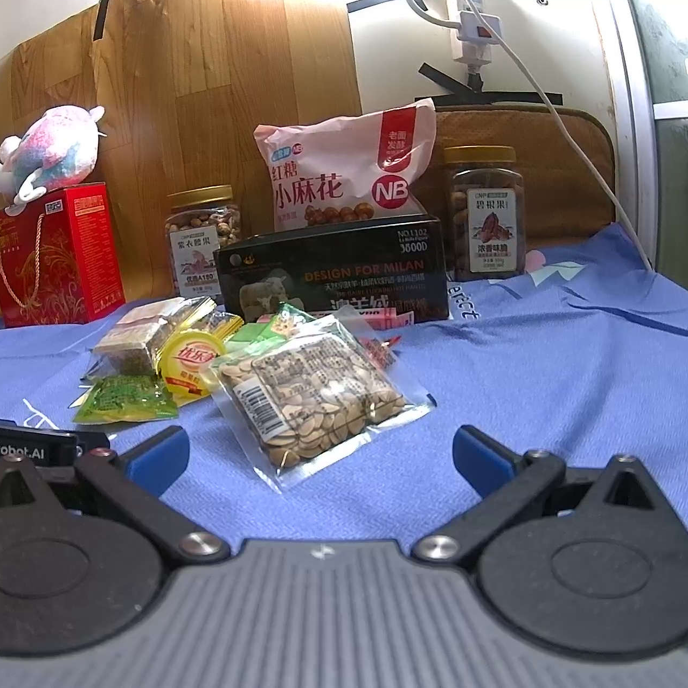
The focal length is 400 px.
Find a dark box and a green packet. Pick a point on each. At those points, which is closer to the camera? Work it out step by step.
Dark box: pixel (379, 263), depth ~ 32.6 cm
Green packet: pixel (134, 400), depth ~ 25.5 cm
Comparison: 25.5 < 32.6
Answer: green packet
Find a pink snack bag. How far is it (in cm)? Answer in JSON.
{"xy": [344, 168], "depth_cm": 45.0}
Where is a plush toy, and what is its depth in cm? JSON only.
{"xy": [56, 154], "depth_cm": 40.7}
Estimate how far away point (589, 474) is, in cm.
7.6
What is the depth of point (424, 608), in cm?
4.3
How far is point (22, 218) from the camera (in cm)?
44.7
